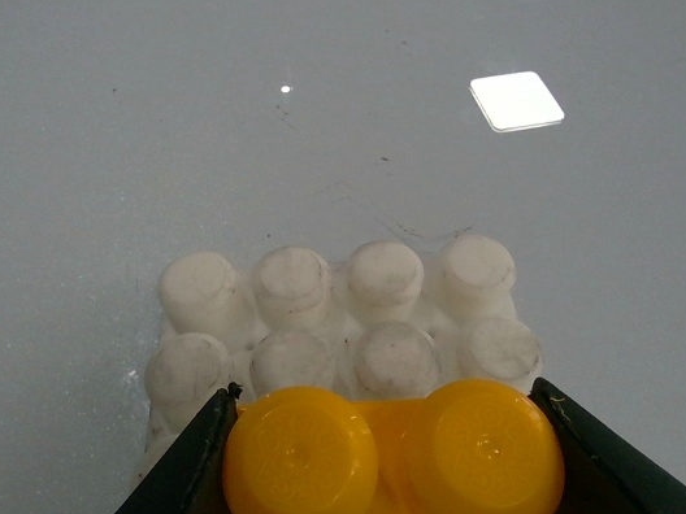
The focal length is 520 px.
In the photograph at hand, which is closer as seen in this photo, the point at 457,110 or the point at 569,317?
the point at 569,317

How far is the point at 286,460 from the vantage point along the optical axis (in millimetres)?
80

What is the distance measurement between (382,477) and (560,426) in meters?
0.031

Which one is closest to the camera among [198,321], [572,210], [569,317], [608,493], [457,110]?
[608,493]

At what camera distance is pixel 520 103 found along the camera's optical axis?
0.270m

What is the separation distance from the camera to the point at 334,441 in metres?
0.082

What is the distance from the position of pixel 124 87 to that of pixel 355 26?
0.137 meters

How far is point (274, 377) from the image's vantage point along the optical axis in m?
0.148

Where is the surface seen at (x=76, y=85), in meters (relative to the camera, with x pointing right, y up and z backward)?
(-0.144, 0.093, -0.275)

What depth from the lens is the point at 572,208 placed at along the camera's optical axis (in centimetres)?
22.9

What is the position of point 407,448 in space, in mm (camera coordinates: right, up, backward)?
(11, -32, -87)

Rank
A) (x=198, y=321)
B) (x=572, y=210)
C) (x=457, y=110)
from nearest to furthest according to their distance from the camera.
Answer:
1. (x=198, y=321)
2. (x=572, y=210)
3. (x=457, y=110)

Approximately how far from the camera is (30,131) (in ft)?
0.828

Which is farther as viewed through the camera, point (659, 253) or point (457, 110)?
point (457, 110)

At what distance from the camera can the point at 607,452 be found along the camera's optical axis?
3.09 inches

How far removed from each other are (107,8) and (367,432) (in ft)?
1.101

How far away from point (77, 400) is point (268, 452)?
0.124 meters

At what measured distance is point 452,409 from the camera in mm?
85

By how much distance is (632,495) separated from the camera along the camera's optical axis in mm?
71

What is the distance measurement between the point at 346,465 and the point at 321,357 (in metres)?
0.073

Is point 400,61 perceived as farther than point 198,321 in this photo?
Yes

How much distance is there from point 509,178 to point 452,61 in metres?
0.091

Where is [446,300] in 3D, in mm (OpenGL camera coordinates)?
(33, -14, -168)
